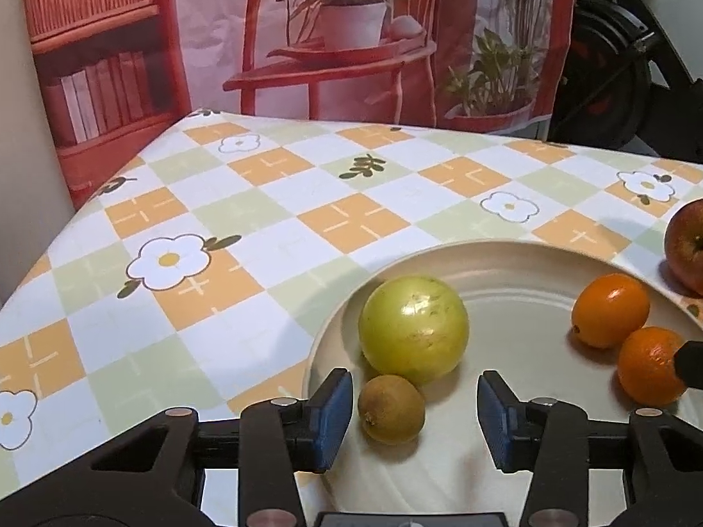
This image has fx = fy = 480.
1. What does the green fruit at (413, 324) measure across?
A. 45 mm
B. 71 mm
A. 45 mm
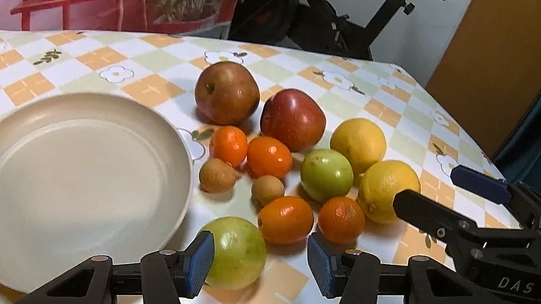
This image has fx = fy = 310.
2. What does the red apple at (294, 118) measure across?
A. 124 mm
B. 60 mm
B. 60 mm
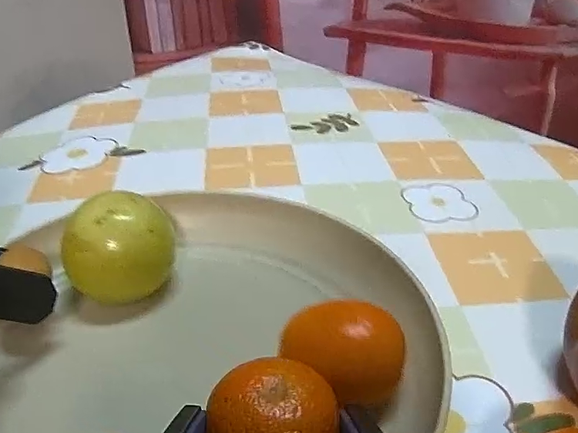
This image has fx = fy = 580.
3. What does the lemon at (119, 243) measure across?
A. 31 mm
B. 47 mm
B. 47 mm
